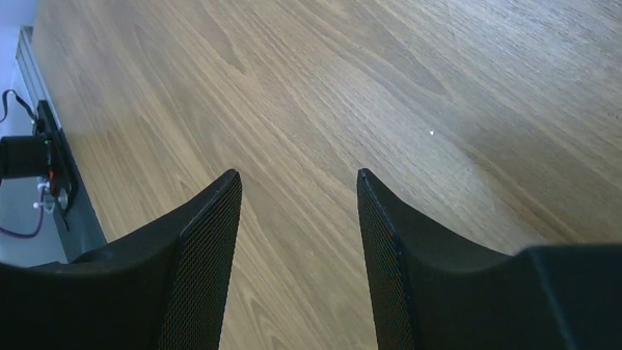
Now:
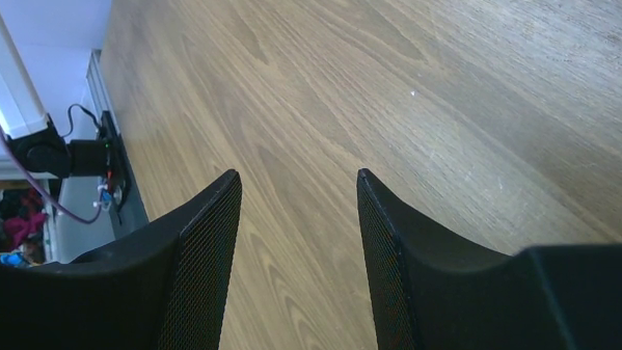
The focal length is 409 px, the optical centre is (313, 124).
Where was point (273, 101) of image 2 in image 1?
[253, 117]
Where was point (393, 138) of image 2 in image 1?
[405, 181]
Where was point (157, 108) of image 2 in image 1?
[106, 106]
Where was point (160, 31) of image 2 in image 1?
[106, 17]
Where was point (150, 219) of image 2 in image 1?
[103, 230]
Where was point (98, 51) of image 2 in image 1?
[28, 28]
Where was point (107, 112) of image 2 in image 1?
[44, 102]
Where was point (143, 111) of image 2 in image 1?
[89, 107]
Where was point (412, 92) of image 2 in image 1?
[431, 132]
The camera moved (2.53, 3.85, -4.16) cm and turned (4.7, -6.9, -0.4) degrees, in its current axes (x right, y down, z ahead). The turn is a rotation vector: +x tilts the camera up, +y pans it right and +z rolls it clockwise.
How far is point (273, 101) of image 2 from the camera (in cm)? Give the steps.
Same point in image 1: (253, 117)
Lens distortion: small
Corrected for the turn = (253, 117) rotated by (-4.7, 6.9, 0.4) degrees = (303, 150)
Parallax in y = 150 - 101 = 49 px
Pixels from centre = 150 - 124 = 26 px
Depth = (focal length · move down - pixels from centre · move ahead) / parallax = (409 · 3.85 - 26 · (-4.16)) / 49 = (1574.65 - (-108.16)) / 49 = 1682.81 / 49 = 34.3 cm
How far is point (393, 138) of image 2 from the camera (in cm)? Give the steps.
Same point in image 1: (405, 181)
Lens distortion: small
Corrected for the turn = (405, 181) rotated by (-4.7, 6.9, 0.4) degrees = (460, 219)
Parallax in y = 219 - 138 = 81 px
Pixels from centre = 219 - 124 = 95 px
Depth = (focal length · move down - pixels from centre · move ahead) / parallax = (409 · 3.85 - 95 · (-4.16)) / 81 = (1574.65 - (-395.2)) / 81 = 1969.85 / 81 = 24.3 cm
